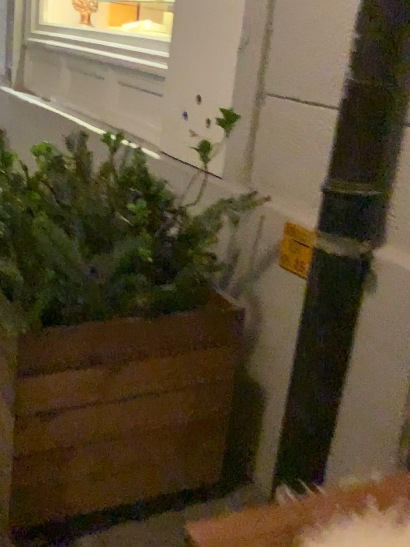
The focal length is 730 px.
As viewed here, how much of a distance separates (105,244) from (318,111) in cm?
57

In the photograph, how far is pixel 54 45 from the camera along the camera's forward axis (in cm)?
321

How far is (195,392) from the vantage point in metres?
1.68

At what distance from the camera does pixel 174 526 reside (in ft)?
5.68

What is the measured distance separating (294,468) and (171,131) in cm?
114

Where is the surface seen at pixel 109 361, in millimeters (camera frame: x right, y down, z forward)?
(-200, 184, 1530)

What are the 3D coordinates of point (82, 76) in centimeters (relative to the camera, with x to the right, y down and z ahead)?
(-51, -82, 303)

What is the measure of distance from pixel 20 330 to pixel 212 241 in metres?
0.59

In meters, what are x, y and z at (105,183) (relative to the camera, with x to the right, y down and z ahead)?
(-0.23, -0.21, 1.70)

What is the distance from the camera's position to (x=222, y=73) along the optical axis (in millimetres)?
2022

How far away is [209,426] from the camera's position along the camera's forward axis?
1742 millimetres

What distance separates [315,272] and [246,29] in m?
0.73

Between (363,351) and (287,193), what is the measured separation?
0.45 m

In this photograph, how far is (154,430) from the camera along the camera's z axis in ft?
5.45

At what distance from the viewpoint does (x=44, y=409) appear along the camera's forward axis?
1.49 meters

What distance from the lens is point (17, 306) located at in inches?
55.5

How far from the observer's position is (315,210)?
1681 mm
